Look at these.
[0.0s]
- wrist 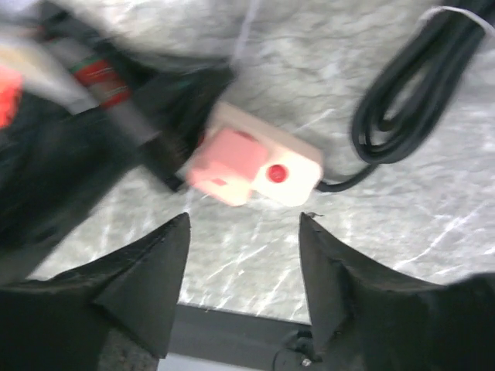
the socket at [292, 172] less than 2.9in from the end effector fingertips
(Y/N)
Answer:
N.
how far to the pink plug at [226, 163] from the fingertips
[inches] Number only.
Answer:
2.4
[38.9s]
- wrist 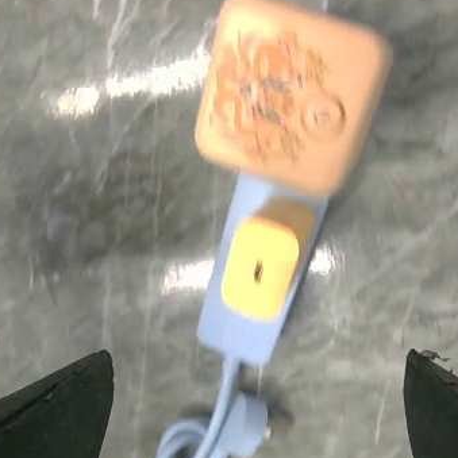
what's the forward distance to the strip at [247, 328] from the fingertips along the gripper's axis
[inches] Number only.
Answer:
3.5
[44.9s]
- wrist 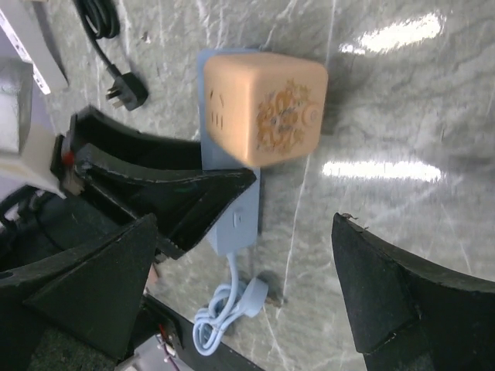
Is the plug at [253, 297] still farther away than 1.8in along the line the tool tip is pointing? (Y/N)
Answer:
N.
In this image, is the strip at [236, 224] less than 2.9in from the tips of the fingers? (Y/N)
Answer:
N.
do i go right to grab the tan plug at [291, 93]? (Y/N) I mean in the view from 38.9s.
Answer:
Y.
